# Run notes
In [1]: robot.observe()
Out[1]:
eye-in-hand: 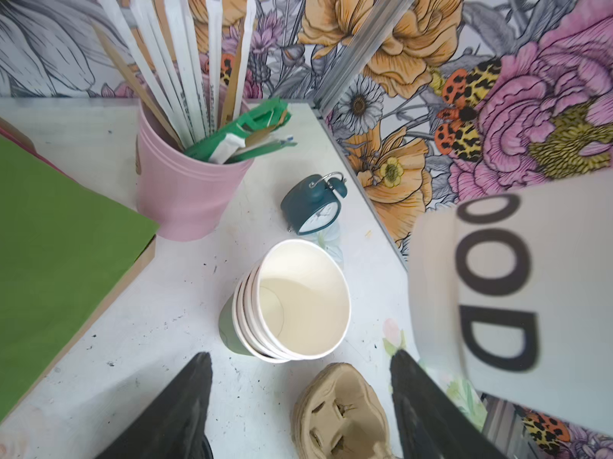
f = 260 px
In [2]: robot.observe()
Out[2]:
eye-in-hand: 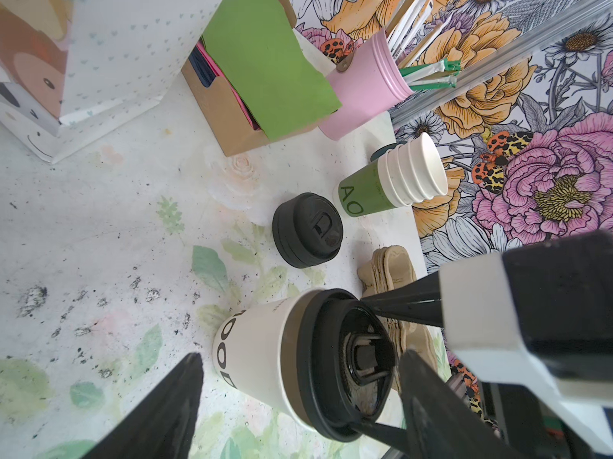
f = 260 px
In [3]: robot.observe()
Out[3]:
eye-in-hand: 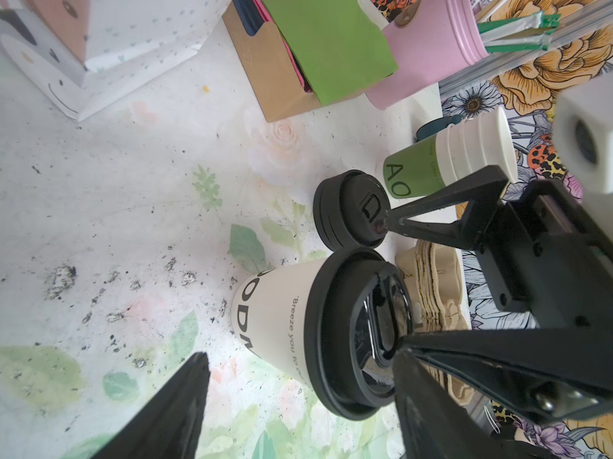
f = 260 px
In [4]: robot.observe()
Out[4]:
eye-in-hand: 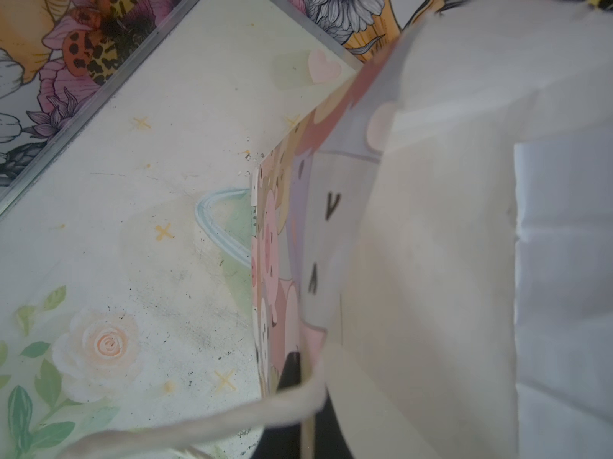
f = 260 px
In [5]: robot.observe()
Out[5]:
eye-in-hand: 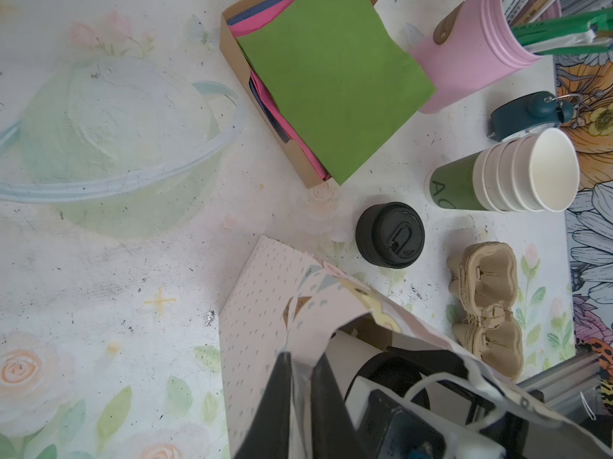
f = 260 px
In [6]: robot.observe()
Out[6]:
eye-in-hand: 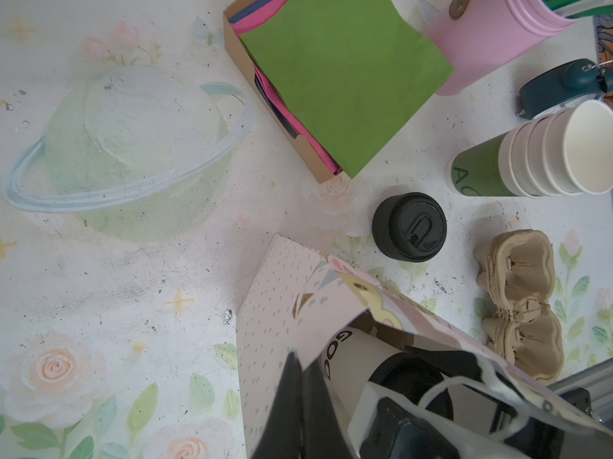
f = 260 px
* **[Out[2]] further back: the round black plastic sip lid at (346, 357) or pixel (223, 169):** pixel (223, 169)
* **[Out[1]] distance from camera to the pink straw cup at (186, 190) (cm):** 24.0
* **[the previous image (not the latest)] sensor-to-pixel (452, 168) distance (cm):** 38.3
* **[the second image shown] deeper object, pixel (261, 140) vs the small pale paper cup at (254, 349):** pixel (261, 140)
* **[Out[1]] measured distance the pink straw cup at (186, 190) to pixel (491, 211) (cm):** 23.4
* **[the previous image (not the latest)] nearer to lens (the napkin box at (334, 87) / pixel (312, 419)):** pixel (312, 419)
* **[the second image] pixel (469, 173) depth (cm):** 72.4
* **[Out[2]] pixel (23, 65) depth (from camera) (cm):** 12.5
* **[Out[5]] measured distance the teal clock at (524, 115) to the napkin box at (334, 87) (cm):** 33.4
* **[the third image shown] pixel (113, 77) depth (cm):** 15.1
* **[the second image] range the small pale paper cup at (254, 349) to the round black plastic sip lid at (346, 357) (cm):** 6.7
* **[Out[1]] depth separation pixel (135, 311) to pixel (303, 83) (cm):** 30.5
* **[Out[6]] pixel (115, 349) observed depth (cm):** 29.8
